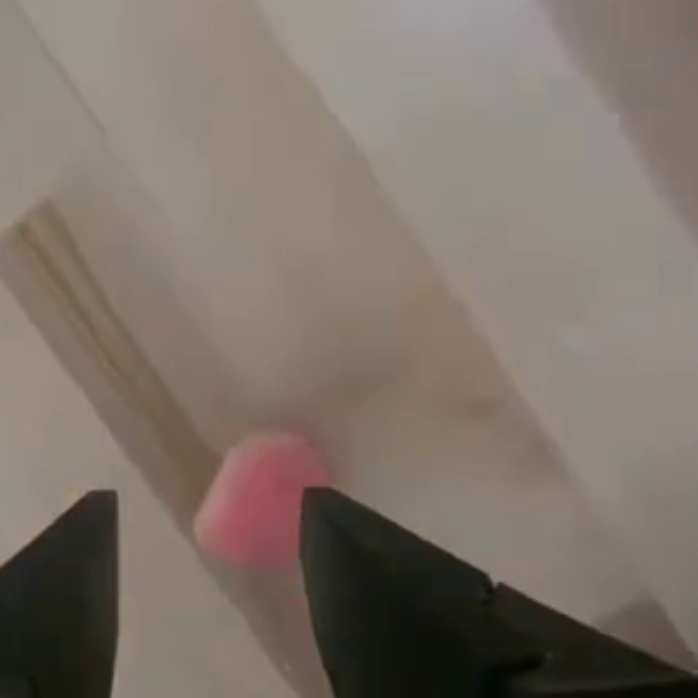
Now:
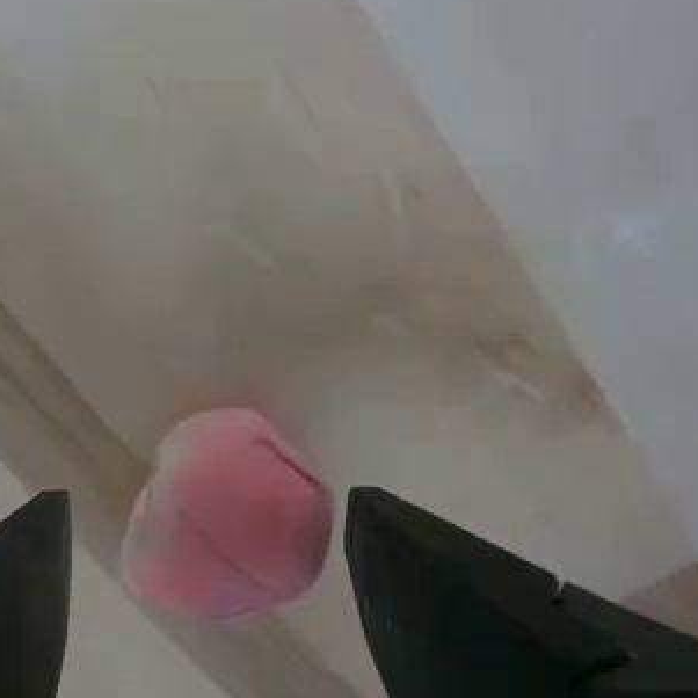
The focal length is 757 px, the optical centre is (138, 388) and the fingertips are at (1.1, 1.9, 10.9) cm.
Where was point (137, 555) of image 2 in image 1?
[205, 527]
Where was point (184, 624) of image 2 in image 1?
[235, 586]
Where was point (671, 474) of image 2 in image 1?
[620, 523]
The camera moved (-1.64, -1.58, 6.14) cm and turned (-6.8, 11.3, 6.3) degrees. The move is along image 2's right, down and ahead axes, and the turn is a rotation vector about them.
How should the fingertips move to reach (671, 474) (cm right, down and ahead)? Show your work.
Match in image 1: (620, 523)
Lens distortion: small
With the camera's turn undone = (620, 523) rotated by (6.8, -11.3, -6.3) degrees = (434, 383)
Disparity in x = 434 − 671 = -237 px
Pixels from centre = 434 − 138 = 296 px
Depth = (focal length × move right − pixels from centre × move ahead) ÷ disparity = (757 × (-1.64) − 296 × 6.14) ÷ (-237) = (-1241.48 − 1817.44) ÷ (-237) = -3058.92 ÷ (-237) = 12.9 cm
Right of the camera = (x − centre x) × depth ÷ focal length = (671 − 138) × 12.9 ÷ 757 = 9.1 cm
Down from the camera = (y − centre y) × depth ÷ focal length = (474 − 388) × 12.9 ÷ 757 = 1.5 cm
From the fingertips = (right, down, depth) − fingertips = (9.1, 1.5, 12.9) − (1.1, 1.9, 10.9) = (8.0, -0.4, 2.0) cm
Would closing now pinch that exact spot? no
